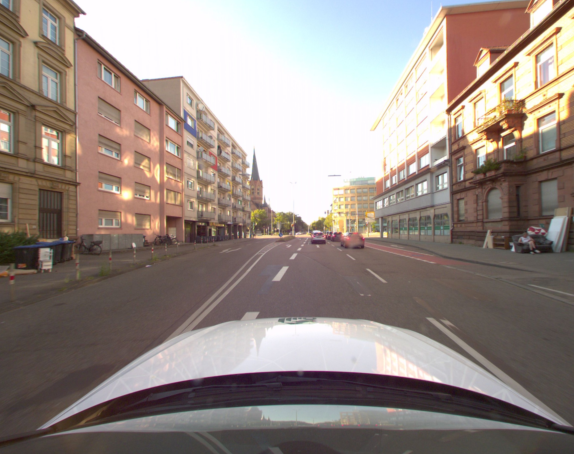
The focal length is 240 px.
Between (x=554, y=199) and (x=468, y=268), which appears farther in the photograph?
(x=554, y=199)

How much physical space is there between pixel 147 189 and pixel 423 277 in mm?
25292

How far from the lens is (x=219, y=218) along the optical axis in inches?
1622

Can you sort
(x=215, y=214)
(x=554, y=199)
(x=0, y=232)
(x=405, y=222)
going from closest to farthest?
(x=0, y=232), (x=554, y=199), (x=405, y=222), (x=215, y=214)

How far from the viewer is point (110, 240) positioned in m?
18.2

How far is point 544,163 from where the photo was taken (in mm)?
13327

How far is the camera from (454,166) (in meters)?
22.1

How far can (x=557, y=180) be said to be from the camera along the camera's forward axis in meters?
12.7

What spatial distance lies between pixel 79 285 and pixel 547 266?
16.3 m

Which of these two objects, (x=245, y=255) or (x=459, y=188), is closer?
(x=245, y=255)

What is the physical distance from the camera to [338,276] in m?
7.49

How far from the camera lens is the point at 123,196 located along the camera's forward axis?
2088 centimetres

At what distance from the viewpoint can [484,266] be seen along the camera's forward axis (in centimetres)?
962

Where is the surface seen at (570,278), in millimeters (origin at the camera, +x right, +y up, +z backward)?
(8350, -1514, -6663)

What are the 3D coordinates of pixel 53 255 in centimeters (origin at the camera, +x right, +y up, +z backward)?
(-999, -122, -1039)

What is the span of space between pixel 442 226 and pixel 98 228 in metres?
31.2

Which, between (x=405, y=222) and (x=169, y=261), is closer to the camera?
(x=169, y=261)

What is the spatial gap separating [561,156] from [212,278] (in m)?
19.0

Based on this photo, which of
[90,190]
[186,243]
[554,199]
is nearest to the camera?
[554,199]

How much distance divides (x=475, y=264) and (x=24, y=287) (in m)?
16.6

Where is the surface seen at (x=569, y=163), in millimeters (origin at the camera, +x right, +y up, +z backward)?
(15031, 3351, -12089)

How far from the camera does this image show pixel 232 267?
406 inches

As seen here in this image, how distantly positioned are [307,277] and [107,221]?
19.5m
